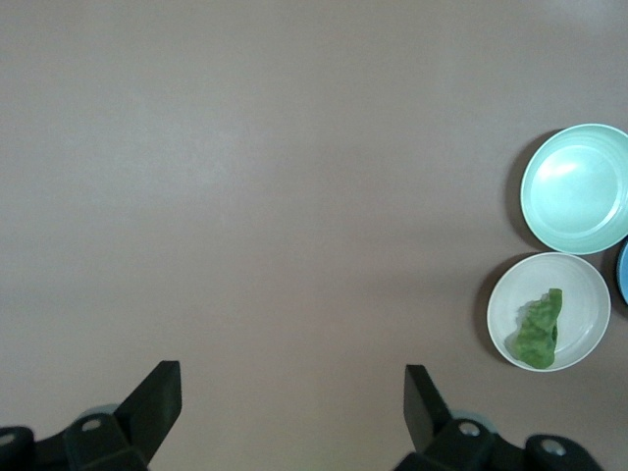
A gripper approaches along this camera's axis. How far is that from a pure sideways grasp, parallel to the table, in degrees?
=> 83
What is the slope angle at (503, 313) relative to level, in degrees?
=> 12
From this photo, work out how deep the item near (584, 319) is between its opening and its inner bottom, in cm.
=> 1.6
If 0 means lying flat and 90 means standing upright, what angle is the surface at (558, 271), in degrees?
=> 14
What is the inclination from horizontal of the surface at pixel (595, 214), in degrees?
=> 2
